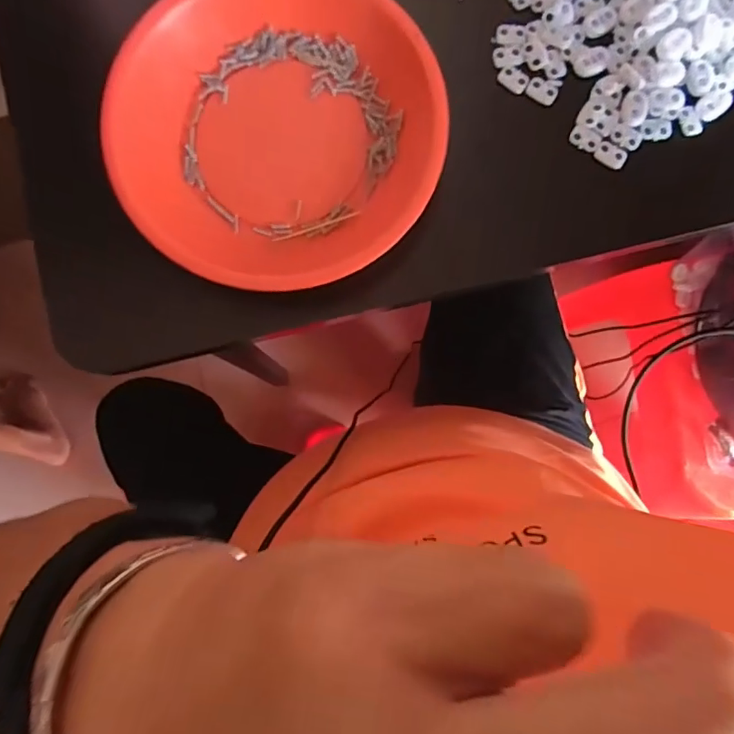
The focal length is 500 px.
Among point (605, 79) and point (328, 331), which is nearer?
point (605, 79)

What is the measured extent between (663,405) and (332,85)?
1.723ft

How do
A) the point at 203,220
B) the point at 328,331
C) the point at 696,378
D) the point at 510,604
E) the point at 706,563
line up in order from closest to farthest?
the point at 510,604, the point at 706,563, the point at 203,220, the point at 696,378, the point at 328,331

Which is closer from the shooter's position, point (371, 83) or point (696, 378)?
point (371, 83)

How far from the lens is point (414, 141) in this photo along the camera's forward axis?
0.311m

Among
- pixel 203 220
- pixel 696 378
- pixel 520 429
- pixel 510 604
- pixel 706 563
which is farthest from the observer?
pixel 696 378

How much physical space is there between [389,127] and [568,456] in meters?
0.260

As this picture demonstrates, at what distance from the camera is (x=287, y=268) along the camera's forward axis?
30.5cm

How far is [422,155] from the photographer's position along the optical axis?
0.305m

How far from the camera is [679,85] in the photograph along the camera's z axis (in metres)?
0.328

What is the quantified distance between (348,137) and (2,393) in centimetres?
103.3

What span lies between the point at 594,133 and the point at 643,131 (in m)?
0.031

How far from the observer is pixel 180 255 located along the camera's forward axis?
0.293 metres

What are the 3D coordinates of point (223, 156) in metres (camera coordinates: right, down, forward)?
(-0.091, -0.132, 0.328)

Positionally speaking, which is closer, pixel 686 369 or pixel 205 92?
pixel 205 92

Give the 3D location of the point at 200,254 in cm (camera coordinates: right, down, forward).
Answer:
(-9.7, -6.4, 29.8)

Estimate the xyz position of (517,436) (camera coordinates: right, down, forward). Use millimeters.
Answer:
(115, 54, 380)

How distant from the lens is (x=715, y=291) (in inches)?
22.47

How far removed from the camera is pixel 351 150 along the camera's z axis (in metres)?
0.326

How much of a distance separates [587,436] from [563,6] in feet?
1.211

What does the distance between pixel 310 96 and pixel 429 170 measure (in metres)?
0.097

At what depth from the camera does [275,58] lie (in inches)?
13.01

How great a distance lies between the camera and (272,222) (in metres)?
0.321
